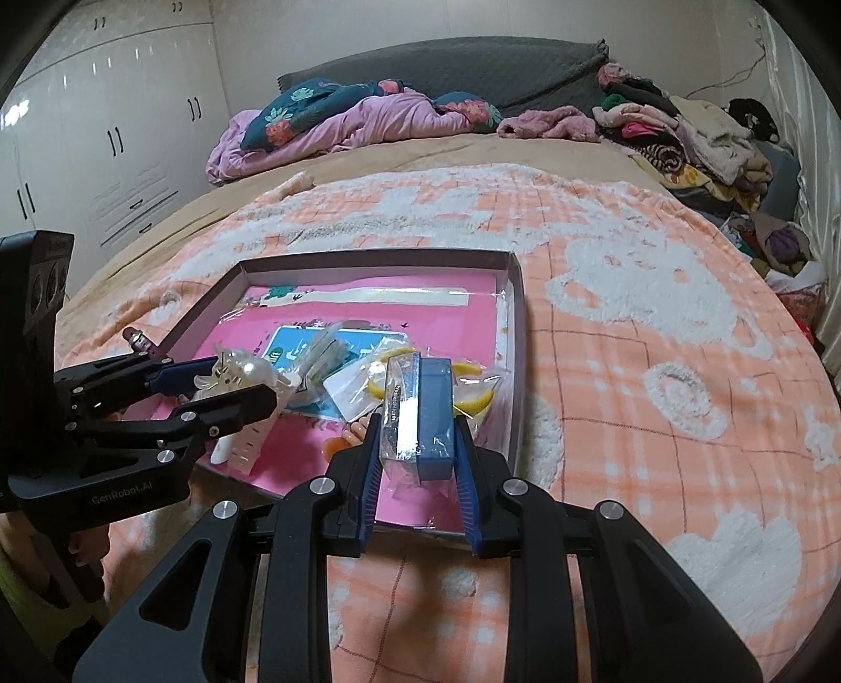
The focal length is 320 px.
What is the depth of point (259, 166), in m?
1.24
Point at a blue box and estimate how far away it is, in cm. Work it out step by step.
Pixel: (434, 415)
Endpoints: (435, 358), (435, 480)
Size in pixels = 480 - 358 = 122 px
Real size ≈ 4.5 cm
Distance from the camera = focal length × real size / size in pixels = 320 × 4.5 / 122 = 11.8 cm
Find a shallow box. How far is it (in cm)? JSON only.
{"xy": [518, 326], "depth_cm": 20.7}
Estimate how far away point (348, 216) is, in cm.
48.4
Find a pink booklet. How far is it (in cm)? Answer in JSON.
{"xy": [295, 436], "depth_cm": 19.2}
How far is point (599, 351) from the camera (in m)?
0.21
